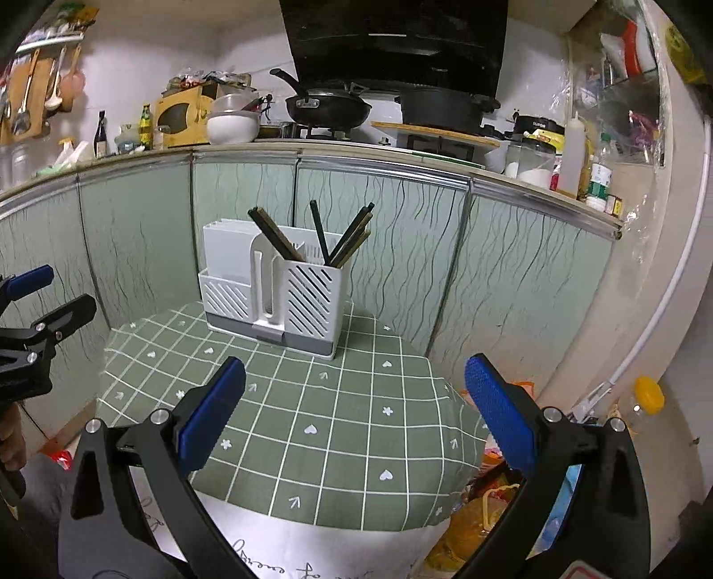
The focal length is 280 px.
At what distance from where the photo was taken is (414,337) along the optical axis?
2.545 feet

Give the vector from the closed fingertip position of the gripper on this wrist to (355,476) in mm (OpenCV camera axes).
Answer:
(1, 183, 129)

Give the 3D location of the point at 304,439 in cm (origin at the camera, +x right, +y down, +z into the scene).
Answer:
(-6.0, 19.0, 29.4)

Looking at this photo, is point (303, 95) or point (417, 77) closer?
point (303, 95)

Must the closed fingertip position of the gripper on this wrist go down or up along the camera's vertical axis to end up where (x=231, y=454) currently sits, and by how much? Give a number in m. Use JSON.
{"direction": "down", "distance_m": 0.164}

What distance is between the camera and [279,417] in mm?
317

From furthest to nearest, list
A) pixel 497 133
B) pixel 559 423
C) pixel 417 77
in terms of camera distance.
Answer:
pixel 417 77 → pixel 497 133 → pixel 559 423

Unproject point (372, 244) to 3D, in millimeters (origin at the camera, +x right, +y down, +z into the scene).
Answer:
(50, -105, 707)

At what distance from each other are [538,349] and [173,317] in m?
0.921

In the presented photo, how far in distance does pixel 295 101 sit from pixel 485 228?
73.8cm

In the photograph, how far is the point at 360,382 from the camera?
1.293 ft

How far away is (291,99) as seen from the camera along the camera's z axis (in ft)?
2.559

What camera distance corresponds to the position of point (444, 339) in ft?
2.394

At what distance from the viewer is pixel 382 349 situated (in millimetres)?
472

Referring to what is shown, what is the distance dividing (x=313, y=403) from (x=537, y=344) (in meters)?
0.650

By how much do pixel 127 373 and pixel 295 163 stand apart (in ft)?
2.073

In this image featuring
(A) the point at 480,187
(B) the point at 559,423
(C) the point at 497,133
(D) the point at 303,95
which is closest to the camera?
(B) the point at 559,423

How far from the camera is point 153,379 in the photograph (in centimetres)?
31.7

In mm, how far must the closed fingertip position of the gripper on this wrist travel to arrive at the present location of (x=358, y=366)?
314

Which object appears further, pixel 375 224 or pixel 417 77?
pixel 417 77

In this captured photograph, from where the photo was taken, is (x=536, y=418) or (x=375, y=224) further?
(x=375, y=224)

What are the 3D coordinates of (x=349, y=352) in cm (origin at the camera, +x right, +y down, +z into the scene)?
(-0.7, 11.6, 45.5)

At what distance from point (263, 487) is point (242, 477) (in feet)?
0.085

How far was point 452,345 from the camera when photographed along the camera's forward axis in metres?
0.730

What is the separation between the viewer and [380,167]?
2.031 feet

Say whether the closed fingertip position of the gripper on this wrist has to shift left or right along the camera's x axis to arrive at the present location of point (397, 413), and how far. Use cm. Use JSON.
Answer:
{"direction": "right", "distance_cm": 6.0}

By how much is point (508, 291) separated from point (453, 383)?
342 mm
